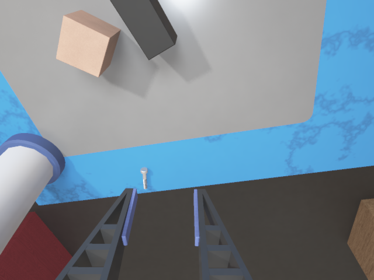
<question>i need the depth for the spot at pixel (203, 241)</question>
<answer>9.9 cm</answer>
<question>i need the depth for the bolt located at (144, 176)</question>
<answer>38.5 cm</answer>
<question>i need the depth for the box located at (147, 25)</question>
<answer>22.7 cm</answer>
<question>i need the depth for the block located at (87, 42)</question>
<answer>23.5 cm</answer>
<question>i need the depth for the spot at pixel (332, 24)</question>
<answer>26.2 cm</answer>
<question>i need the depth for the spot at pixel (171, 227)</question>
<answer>200.5 cm</answer>
